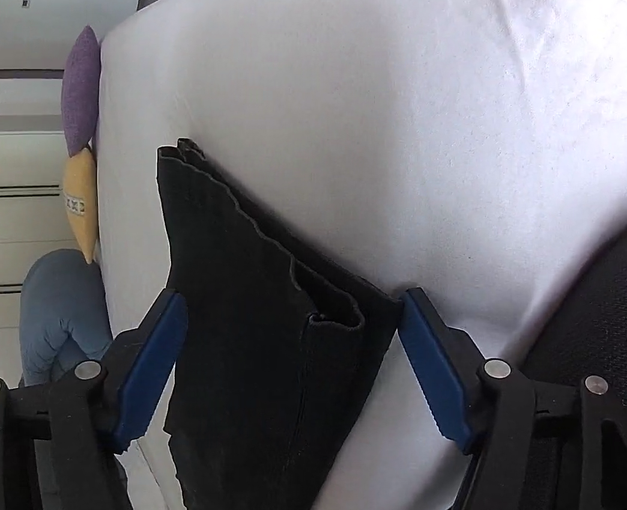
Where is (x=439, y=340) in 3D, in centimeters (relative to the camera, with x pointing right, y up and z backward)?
(3.9, -2.7, -11.0)

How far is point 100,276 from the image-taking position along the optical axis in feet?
4.482

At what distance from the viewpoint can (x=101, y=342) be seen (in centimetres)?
113.1

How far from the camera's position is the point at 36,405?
0.069 metres

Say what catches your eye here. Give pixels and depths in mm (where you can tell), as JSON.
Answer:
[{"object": "pants", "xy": [265, 305]}, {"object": "purple pillow", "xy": [81, 89], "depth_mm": 948}, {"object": "blue pillow", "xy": [61, 311]}, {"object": "yellow pillow", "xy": [81, 203], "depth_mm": 1093}]

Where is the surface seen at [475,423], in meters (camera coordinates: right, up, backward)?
(0.038, -0.041, -0.076)

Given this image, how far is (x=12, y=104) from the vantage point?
2.047 m

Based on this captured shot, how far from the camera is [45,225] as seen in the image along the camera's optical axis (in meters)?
2.384

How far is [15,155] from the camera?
6.559ft

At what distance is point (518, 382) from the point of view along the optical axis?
0.083 metres

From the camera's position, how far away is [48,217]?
2379mm
